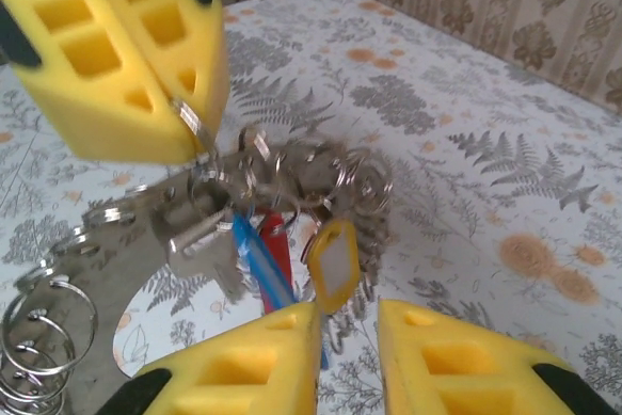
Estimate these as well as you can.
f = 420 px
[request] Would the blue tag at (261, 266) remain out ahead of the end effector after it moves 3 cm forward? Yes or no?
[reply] no
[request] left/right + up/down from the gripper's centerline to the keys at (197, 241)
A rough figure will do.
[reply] left by 4 cm, up by 0 cm
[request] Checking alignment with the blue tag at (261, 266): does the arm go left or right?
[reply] left
